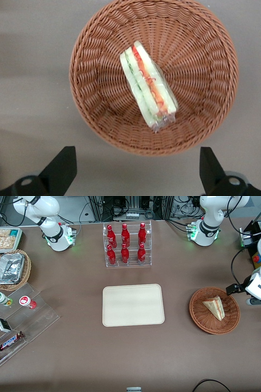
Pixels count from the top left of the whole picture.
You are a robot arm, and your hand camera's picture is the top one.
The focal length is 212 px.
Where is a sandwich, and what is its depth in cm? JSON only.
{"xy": [149, 85], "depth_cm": 32.4}
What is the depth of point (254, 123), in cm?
44.3
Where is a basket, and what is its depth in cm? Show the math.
Pixel: (94, 57)
Edge pixels: (81, 114), (226, 31)
Size in pixels = √((226 − 81)² + (114 − 31)²) = 167 px
Actual size ≈ 28.9 cm
Depth = focal length × actual size ÷ size in pixels = 212 × 28.9 ÷ 167 = 36.7 cm
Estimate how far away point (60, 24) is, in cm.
39.4
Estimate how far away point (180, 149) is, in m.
0.395
